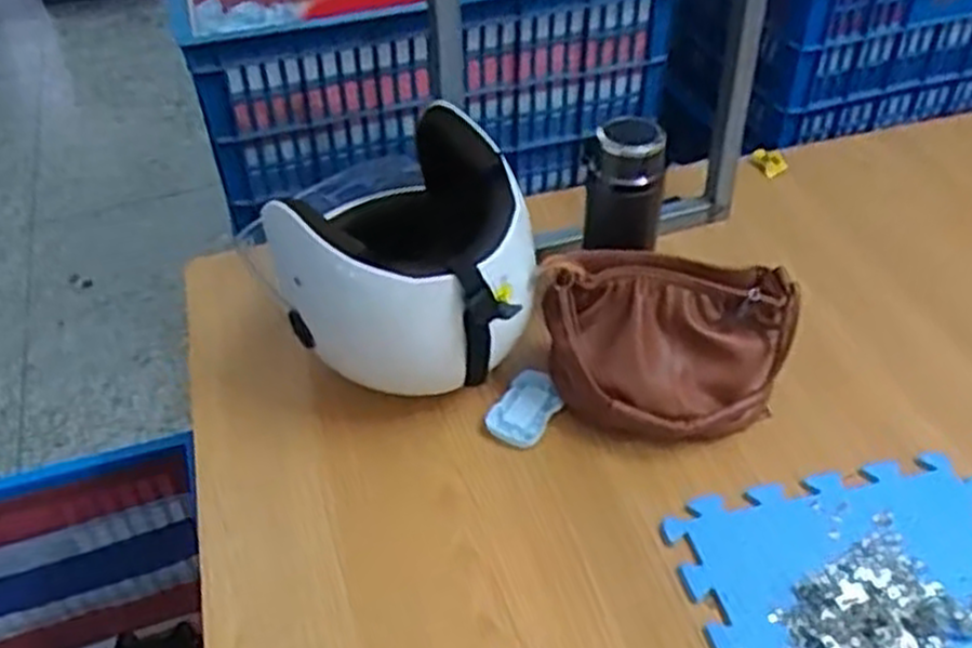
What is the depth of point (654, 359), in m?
0.739
